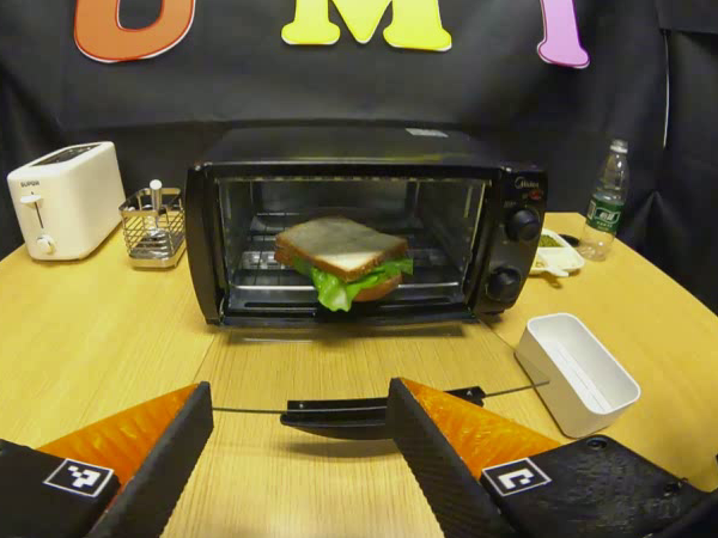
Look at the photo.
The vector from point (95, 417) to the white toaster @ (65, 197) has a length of thirty-three centimetres.
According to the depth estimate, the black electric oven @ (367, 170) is twenty-nine centimetres from the camera.
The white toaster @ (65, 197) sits thirty-eight centimetres from the camera.
